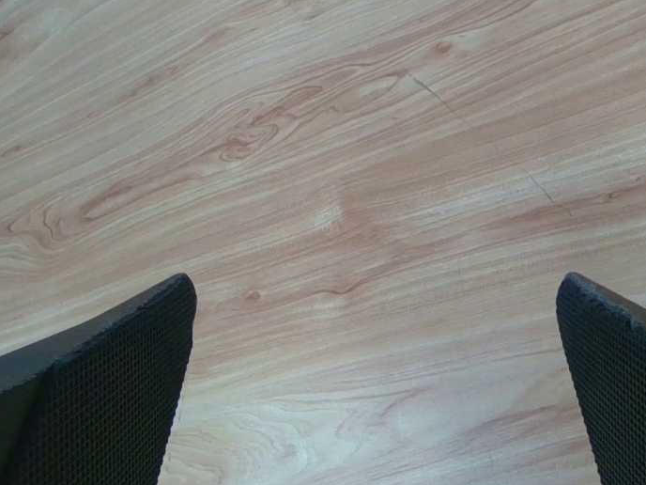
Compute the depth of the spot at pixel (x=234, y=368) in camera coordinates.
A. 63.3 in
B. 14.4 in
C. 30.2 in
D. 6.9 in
B
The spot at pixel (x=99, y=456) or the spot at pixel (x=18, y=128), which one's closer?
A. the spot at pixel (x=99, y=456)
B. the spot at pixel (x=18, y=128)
A
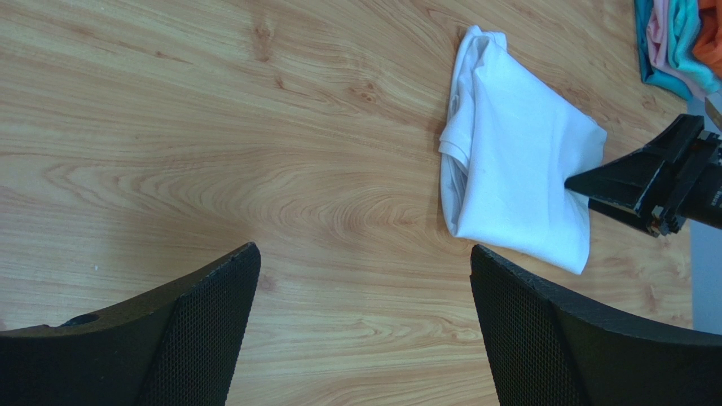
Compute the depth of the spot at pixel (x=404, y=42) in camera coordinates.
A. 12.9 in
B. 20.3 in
A
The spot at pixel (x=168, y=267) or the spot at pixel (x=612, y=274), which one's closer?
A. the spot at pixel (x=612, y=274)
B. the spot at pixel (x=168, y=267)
B
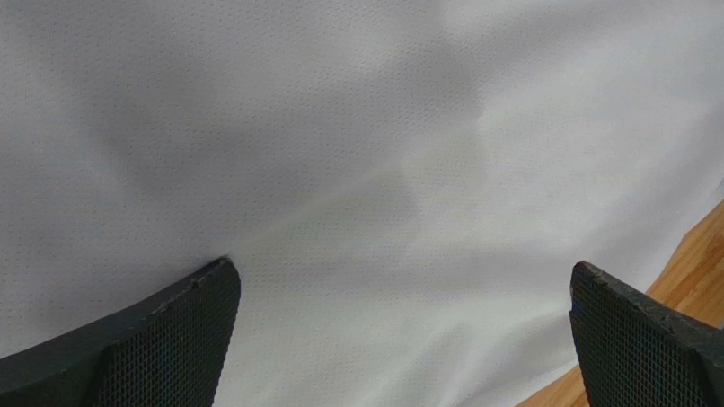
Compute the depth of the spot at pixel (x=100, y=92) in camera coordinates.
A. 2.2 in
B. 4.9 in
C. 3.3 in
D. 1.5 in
B
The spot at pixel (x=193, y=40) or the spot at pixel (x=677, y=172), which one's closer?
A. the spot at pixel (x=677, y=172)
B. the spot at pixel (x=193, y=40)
B
